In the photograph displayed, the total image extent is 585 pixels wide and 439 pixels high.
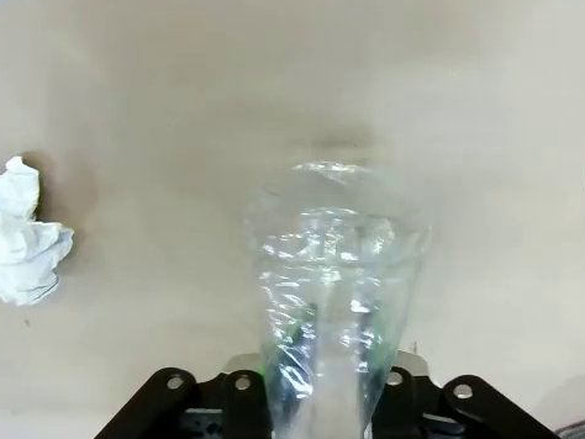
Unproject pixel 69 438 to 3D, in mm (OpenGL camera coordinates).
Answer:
(-148, -144, -244)

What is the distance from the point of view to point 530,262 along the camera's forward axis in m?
0.176

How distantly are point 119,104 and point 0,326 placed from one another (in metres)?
0.142

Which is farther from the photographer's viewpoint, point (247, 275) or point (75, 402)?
point (75, 402)

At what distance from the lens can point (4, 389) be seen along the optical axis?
0.721 ft

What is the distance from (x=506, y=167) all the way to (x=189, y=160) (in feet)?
0.379

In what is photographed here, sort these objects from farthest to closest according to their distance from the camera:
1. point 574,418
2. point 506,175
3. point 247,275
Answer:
point 574,418 → point 247,275 → point 506,175

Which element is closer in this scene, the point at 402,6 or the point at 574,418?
the point at 402,6

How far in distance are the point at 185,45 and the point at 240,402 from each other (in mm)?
104

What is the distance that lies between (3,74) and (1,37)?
0.045 ft

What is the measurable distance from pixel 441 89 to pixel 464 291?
0.091 meters

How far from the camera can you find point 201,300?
182 mm

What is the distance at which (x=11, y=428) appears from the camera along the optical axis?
244 millimetres

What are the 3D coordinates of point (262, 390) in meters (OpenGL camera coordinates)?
(-0.008, -0.041, -0.103)

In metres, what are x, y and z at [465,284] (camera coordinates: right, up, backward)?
(0.074, -0.028, -0.181)

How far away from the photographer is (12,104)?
136 mm

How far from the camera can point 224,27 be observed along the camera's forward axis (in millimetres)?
127

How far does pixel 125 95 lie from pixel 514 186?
145 mm

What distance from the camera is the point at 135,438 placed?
8.6cm

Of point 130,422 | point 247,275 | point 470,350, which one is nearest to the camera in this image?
point 130,422

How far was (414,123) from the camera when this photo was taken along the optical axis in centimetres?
14.5

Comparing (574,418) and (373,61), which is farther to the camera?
(574,418)

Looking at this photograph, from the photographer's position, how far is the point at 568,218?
6.51 inches
